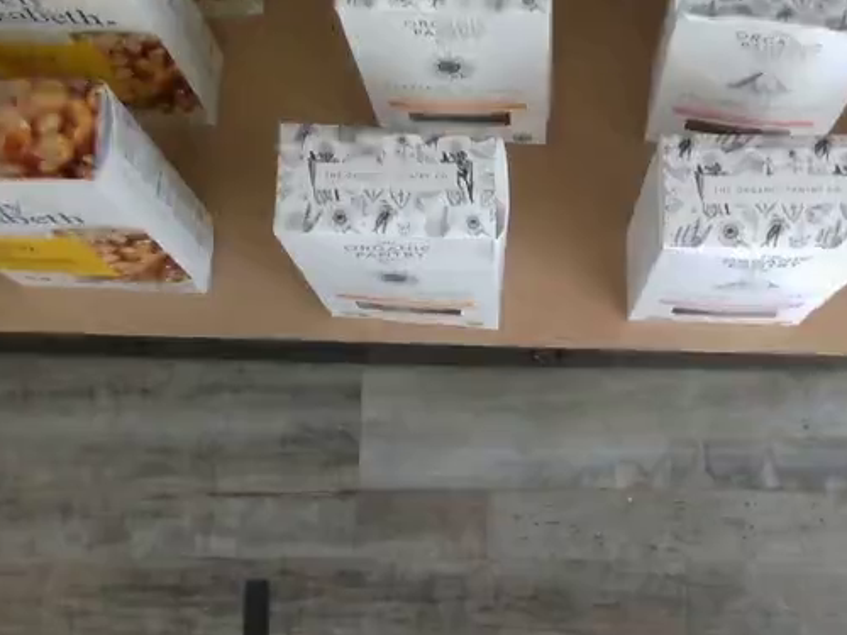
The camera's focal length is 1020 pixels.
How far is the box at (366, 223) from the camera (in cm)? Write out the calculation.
True size ≈ 12.2 cm
Endpoints: (277, 216), (505, 234)
Apparent size = √((505 - 277)² + (234 - 216)²) = 229 px
Depth = focal length × true size / apparent size = 1020 × 12.2 / 229 = 54.3 cm
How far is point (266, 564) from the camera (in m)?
0.759
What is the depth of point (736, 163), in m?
0.547
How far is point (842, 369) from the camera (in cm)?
78.1
